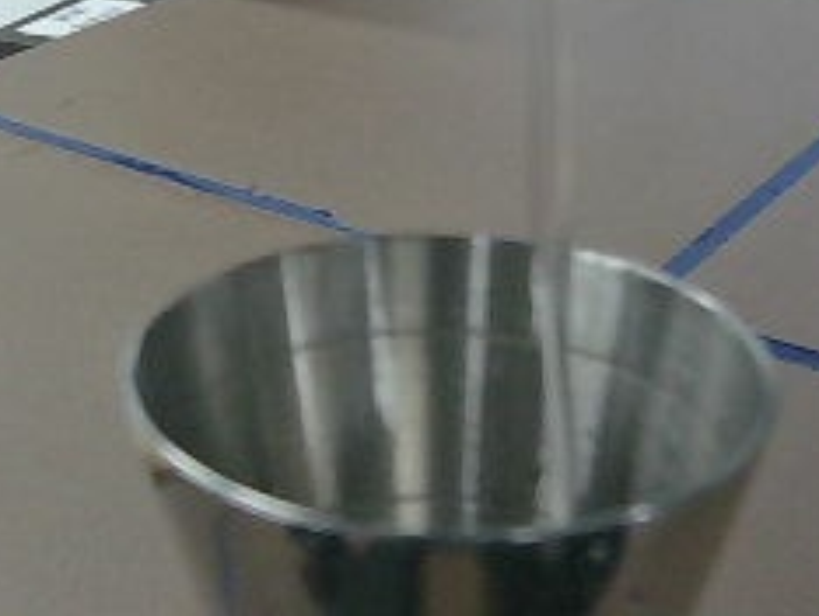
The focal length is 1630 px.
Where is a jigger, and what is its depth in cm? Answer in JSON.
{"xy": [453, 586], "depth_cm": 14.7}
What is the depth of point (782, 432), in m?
0.48
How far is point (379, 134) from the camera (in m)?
0.72
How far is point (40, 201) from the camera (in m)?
0.67
